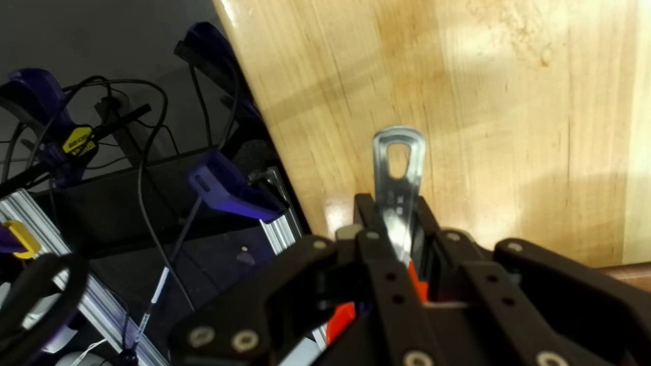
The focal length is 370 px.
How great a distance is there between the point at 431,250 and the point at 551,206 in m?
0.127

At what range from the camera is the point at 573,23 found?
0.550ft

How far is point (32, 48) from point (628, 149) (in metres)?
1.408

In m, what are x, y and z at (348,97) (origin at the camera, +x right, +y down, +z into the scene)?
(0.012, -0.046, 0.200)

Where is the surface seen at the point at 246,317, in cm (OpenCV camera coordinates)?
(-1.9, 3.2, 8.9)

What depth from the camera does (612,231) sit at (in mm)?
218

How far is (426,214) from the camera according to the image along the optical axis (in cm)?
14.6

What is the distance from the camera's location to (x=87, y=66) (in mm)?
1104

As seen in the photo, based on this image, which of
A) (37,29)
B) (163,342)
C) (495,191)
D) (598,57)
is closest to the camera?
(598,57)

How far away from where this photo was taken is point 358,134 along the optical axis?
21.0 cm

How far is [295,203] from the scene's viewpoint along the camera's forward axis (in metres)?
0.343

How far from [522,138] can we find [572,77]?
0.036 metres

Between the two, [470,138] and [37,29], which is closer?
[470,138]

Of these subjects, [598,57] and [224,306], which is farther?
[598,57]

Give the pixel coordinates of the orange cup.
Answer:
(342, 321)

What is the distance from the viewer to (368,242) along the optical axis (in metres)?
0.123

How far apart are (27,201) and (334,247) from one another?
0.448 meters

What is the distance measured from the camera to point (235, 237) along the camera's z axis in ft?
1.251
